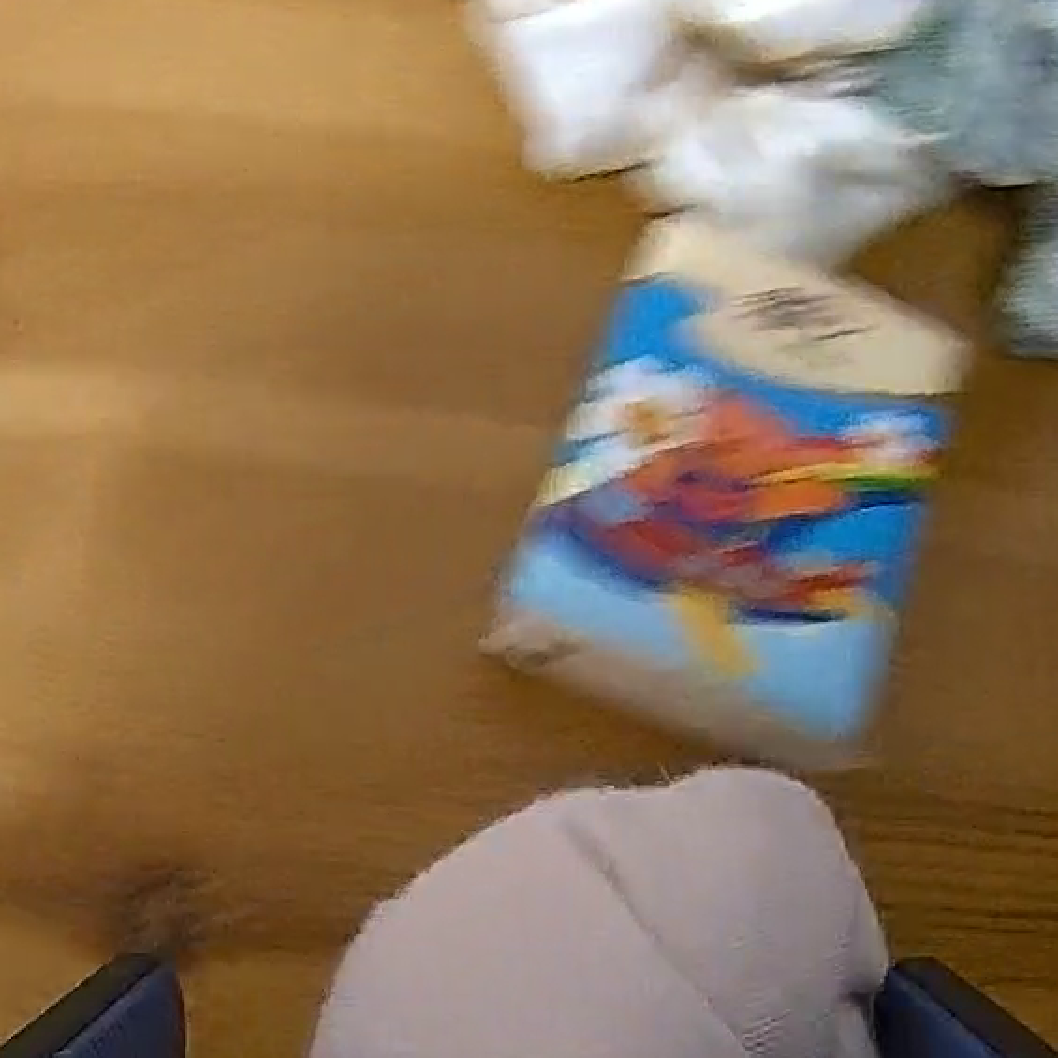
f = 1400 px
Q1. Does the blue cartoon tissue pack span less than 0.74 inches in width? (Y/N)
A1. N

Q2. does moving the blue cartoon tissue pack to the rolled beige sock ball mean bringing it closer to the camera or farther from the camera?
A2. closer

Q3. If the robot picked up the blue cartoon tissue pack and carried it over to the rolled beige sock ball, would it move up or down in the image?
A3. down

